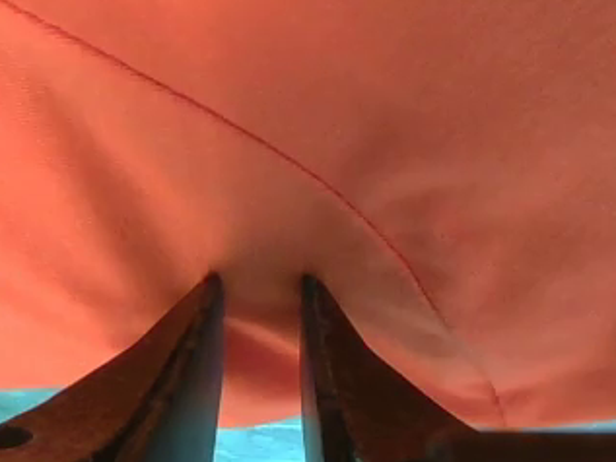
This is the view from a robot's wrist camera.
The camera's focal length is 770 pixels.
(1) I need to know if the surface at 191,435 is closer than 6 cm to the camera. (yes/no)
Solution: no
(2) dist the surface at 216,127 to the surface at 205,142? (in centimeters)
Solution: My estimate is 0.4 cm.
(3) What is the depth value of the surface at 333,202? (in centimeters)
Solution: 12.7 cm.
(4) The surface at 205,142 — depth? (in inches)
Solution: The depth is 4.7 in.
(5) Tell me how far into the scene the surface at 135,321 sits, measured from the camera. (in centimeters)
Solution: Around 16.4 cm.
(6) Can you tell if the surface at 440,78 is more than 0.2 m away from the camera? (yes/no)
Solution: no
